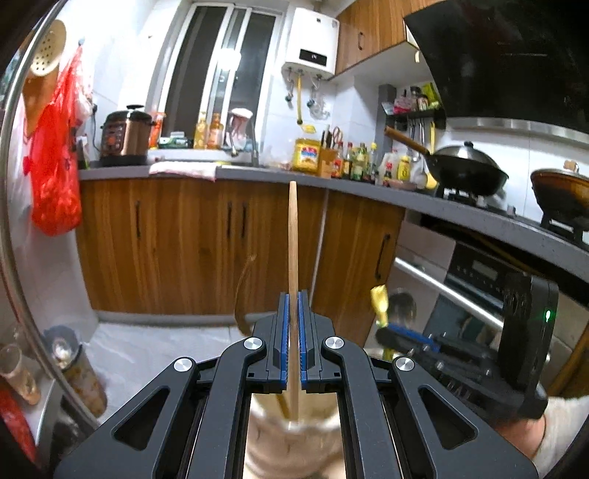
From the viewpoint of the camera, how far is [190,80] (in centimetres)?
116.9

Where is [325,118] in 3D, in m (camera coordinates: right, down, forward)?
(0.217, -0.884, 1.422)

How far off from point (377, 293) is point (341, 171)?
1.156 m

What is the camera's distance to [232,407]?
5.0 cm

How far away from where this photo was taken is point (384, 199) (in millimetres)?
637

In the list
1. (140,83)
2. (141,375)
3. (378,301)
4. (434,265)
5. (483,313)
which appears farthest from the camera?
(140,83)

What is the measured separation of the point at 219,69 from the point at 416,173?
4.952 ft

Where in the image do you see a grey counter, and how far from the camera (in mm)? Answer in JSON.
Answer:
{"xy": [258, 173], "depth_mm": 870}

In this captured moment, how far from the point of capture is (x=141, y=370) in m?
0.684

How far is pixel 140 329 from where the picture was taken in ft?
2.968

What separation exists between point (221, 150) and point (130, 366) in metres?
1.316

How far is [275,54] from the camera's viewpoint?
4.203ft

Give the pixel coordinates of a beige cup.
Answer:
[291,439]

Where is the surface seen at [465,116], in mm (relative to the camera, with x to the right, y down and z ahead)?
(799, -598, 711)

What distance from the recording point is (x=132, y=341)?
2.668ft

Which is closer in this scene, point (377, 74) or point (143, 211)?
point (143, 211)

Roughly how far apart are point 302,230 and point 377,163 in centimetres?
69.3

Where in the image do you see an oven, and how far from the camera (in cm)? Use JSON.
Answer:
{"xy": [471, 295], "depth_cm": 38.5}

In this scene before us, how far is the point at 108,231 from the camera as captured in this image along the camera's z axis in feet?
2.402

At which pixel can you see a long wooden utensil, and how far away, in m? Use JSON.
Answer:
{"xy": [293, 236], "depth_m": 0.144}

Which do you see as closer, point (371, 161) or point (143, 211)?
point (143, 211)
